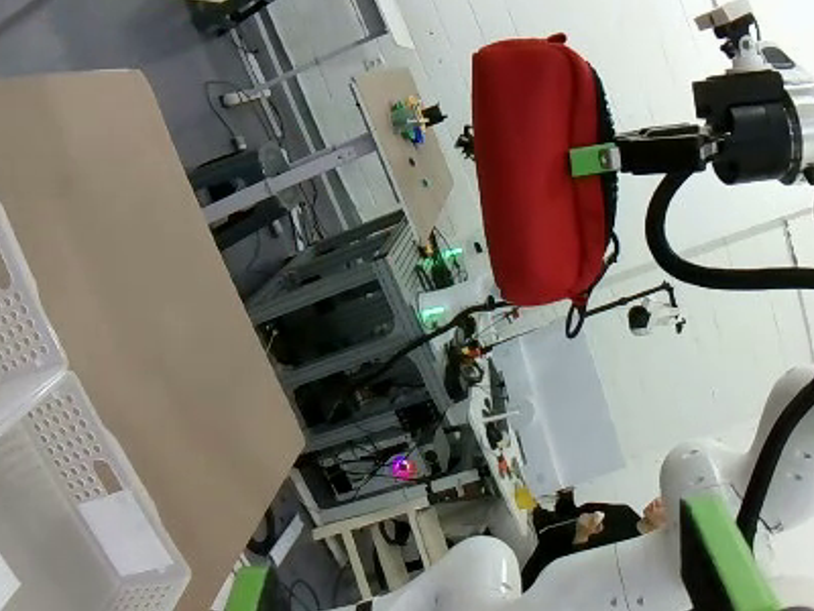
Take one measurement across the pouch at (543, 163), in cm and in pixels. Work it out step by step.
Physical size ≈ 20.5 cm
Endpoints: (533, 39), (555, 303)
Apparent size = √((555 − 533)² + (303 − 39)²) = 265 px
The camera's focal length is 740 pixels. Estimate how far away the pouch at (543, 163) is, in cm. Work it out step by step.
Depth = focal length × physical size ÷ apparent size = 740 × 20.5 ÷ 265 = 57.2 cm
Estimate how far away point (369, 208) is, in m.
4.056
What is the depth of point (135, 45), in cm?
258.7
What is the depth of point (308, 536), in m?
2.827
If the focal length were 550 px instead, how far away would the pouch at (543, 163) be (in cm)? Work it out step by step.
Depth = focal length × physical size ÷ apparent size = 550 × 20.5 ÷ 265 = 42.5 cm
